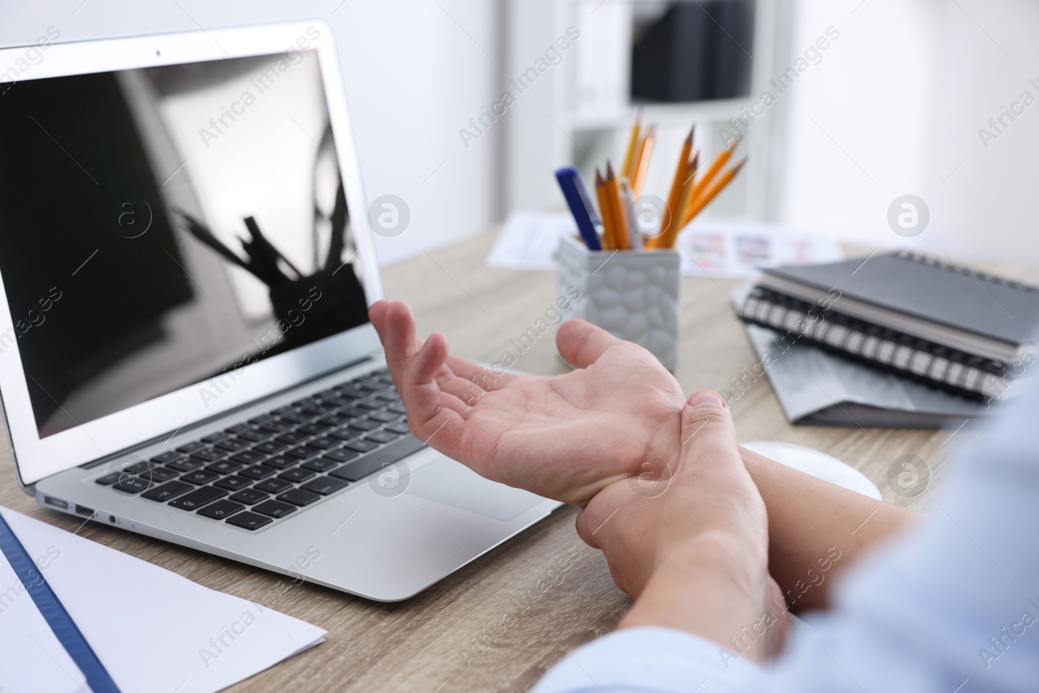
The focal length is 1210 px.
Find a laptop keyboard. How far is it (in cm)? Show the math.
Pixel: (280, 456)
Edges: (96, 481), (404, 419)
Size in the image = √((404 − 96)² + (481 − 419)²) = 314 px
Physical size ≈ 19.5 cm
Depth = focal length × physical size ÷ size in the image = 1210 × 19.5 ÷ 314 = 75.1 cm
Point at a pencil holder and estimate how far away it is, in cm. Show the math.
Pixel: (625, 294)
Edges: (559, 251), (678, 328)
Size in the image = √((678 − 559)² + (328 − 251)²) = 142 px
Physical size ≈ 10.8 cm
Depth = focal length × physical size ÷ size in the image = 1210 × 10.8 ÷ 142 = 92.0 cm
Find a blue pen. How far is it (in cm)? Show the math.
Pixel: (580, 206)
Edges: (564, 166), (597, 249)
Size in the image = √((597 − 564)² + (249 − 166)²) = 89 px
Physical size ≈ 6.7 cm
Depth = focal length × physical size ÷ size in the image = 1210 × 6.7 ÷ 89 = 91.1 cm
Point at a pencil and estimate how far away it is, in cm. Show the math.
Pixel: (675, 199)
Edges: (662, 246), (694, 126)
Size in the image = √((694 − 662)² + (246 − 126)²) = 124 px
Physical size ≈ 9.4 cm
Depth = focal length × physical size ÷ size in the image = 1210 × 9.4 ÷ 124 = 91.7 cm
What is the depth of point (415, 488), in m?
0.730
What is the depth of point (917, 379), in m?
0.886
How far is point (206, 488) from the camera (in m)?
0.715
